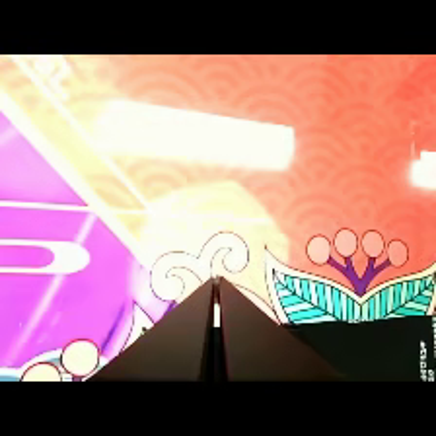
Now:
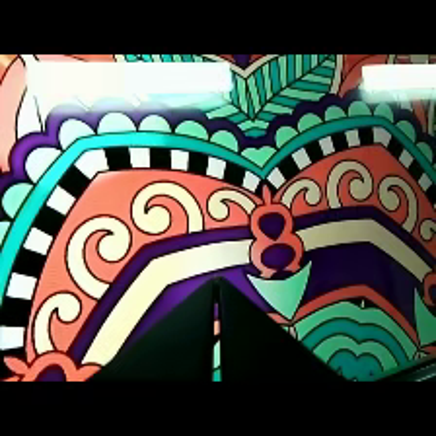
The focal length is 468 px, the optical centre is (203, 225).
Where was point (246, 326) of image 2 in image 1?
on the gripper
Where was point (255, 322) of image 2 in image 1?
on the gripper
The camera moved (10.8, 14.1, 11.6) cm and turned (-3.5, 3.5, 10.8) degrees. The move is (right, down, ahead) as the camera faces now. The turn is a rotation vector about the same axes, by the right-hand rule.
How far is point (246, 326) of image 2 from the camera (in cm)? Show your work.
Same point in image 1: it moves with the camera, so can't triangulate
Depth by eye ≈ 13.3 cm
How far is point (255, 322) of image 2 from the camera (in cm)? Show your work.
Same point in image 1: it moves with the camera, so can't triangulate
Depth by eye ≈ 13.3 cm
